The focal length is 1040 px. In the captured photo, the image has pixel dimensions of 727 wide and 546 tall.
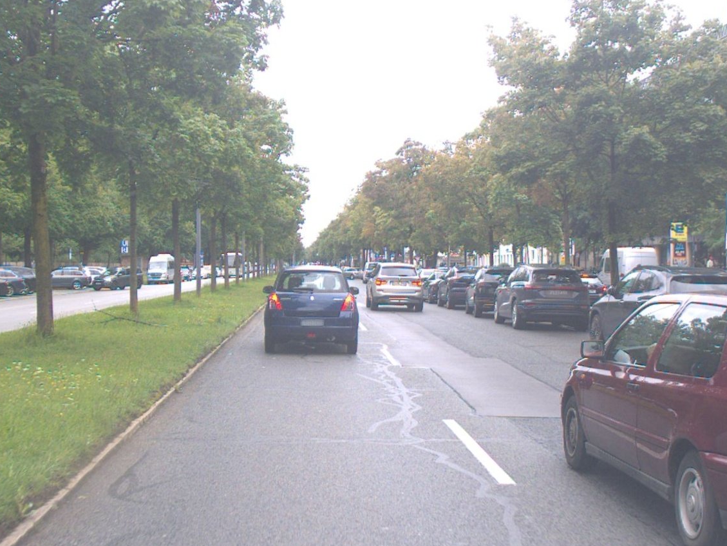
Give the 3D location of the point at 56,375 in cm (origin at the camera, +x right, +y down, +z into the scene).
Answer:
(-366, 117, 1229)

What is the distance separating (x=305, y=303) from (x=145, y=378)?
5932 mm

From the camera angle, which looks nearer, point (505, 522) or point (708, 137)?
point (505, 522)

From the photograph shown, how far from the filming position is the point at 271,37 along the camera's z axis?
16.6m

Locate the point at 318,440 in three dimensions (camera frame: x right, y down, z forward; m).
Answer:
(-0.40, 1.41, 9.23)

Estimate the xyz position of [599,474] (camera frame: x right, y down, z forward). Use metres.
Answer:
(1.72, 1.40, 7.65)

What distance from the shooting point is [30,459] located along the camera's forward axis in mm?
7035

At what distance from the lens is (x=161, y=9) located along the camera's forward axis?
42.5 ft

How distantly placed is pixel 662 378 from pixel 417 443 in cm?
308

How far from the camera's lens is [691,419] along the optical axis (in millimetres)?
5864

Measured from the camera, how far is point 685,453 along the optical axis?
5920 mm

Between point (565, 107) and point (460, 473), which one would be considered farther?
point (565, 107)

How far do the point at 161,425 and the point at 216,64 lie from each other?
7973 mm

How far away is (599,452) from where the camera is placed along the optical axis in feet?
24.9

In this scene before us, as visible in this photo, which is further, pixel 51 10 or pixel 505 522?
pixel 51 10

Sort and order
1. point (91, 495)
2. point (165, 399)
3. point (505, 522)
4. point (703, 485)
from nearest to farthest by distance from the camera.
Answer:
point (703, 485) < point (505, 522) < point (91, 495) < point (165, 399)

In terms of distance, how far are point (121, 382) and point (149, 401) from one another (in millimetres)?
844

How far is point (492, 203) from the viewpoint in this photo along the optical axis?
39.7 metres

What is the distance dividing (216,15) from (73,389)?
6.88 metres

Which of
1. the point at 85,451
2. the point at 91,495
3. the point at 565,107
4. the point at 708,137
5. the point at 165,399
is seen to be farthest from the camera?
the point at 565,107

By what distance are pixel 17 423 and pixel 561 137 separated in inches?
778

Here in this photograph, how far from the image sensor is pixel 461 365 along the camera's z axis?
54.6 ft

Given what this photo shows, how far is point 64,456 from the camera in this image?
7189 mm
